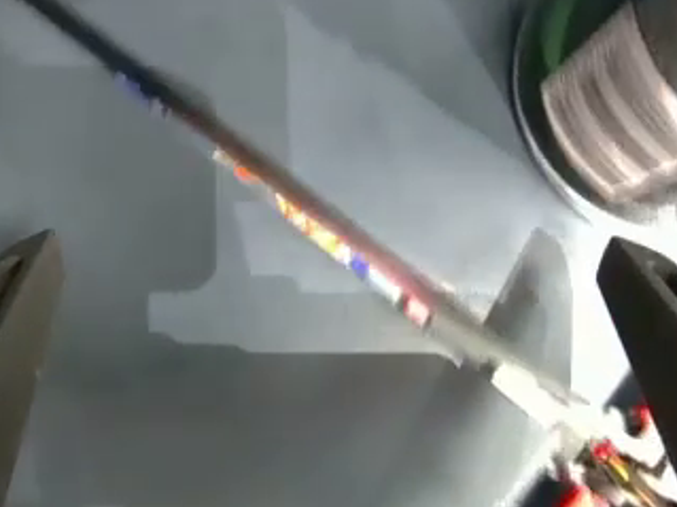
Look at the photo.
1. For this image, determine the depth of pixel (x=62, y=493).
13.9 cm.
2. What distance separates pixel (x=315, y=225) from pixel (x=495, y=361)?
4.7 cm.
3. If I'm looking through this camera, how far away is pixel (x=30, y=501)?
13.8 cm.
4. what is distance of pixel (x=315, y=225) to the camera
15.0 cm.
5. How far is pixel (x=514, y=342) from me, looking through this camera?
14.7 cm.
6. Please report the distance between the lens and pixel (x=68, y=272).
14.6 cm.
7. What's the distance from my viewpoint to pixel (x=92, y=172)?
14.9 cm.
